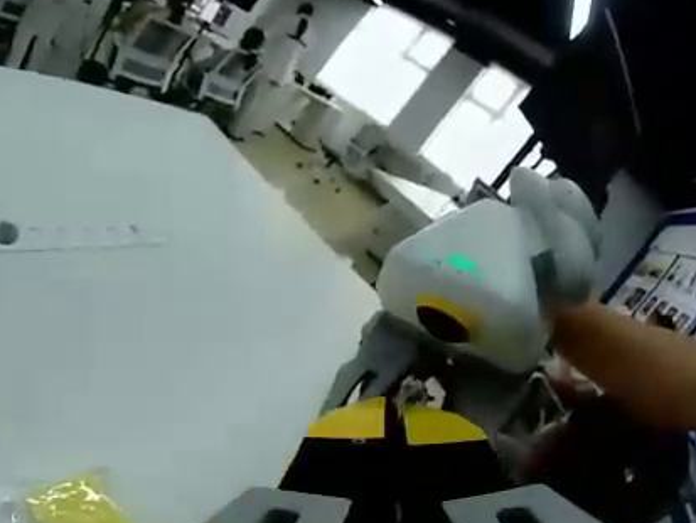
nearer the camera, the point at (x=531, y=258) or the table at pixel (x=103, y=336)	The point at (x=531, y=258).
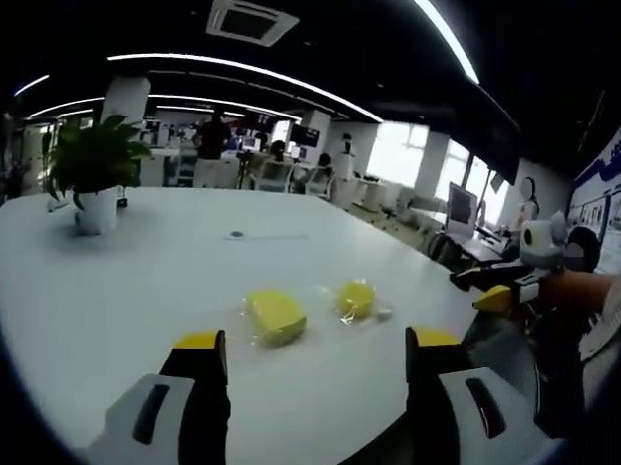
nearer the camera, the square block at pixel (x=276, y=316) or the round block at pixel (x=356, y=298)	The square block.
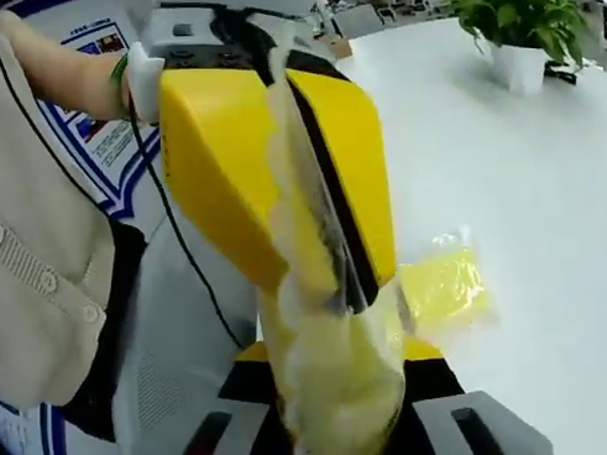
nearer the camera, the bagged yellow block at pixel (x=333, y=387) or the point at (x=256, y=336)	The bagged yellow block at pixel (x=333, y=387).
